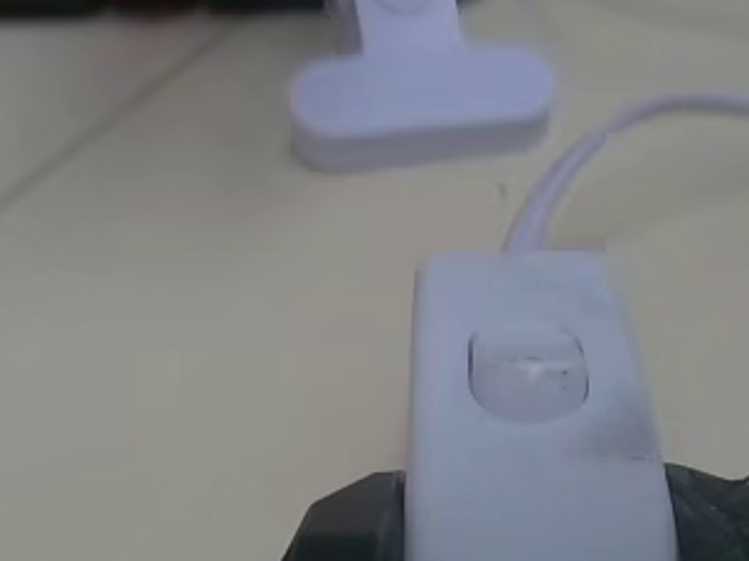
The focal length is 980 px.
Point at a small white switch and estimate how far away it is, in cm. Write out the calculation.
Position in the image: (528, 370)
Edges: (471, 374), (587, 374)
Size in pixels = 587 - 471 = 116 px
Actual size ≈ 1.2 cm
Depth = focal length * actual size / size in pixels = 980 * 1.2 / 116 = 10.1 cm
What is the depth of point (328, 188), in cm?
26.6
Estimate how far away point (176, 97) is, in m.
0.306
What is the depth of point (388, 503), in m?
0.086
